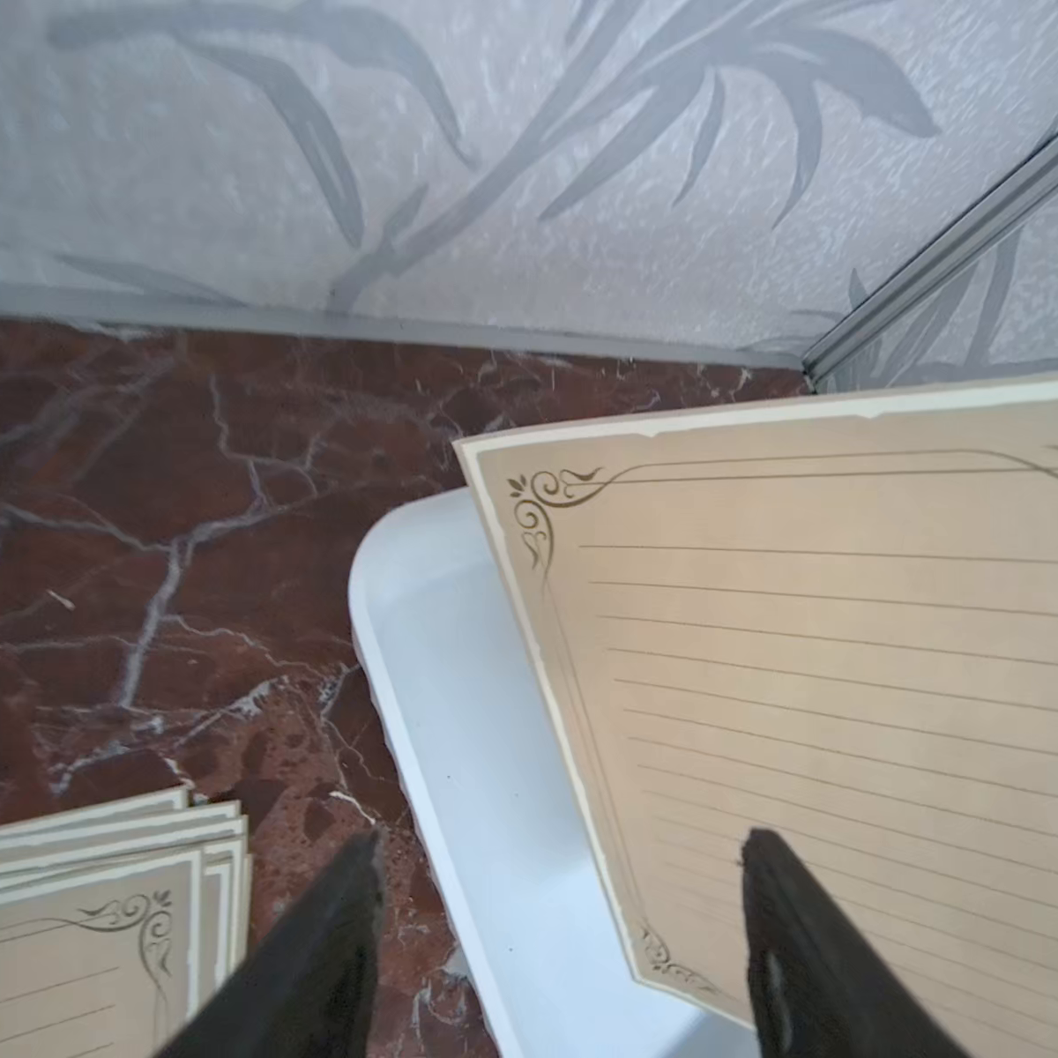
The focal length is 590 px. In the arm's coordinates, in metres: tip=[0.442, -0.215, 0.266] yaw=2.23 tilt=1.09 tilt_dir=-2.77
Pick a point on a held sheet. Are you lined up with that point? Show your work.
Held sheet: at (912, 686)
Going straight down, the gripper lands at: (318, 897)
Error right in the image ≈ 0.087 m
Error up in the image ≈ 0.035 m
Image right, in the arm's axes = (cos(yaw), sin(yaw)) = (cos(2.23), sin(2.23)) = (-0.612, 0.790)
Image up, in the arm's axes = (-sin(yaw), cos(yaw)) = (-0.790, -0.612)
Move = error right * image right + error up * image up = 0.087 * (-0.612, 0.790) + 0.035 * (-0.790, -0.612) = (-0.081, 0.047) m
Goal = tip + move = (0.442, -0.215) + (-0.081, 0.047) = (0.361, -0.168) m
Length of the move = sqrt((-0.081)^2 + 0.047^2) = 0.094 m
Lined up (within 0.02 m)? 0.094 >= 0.02, so no
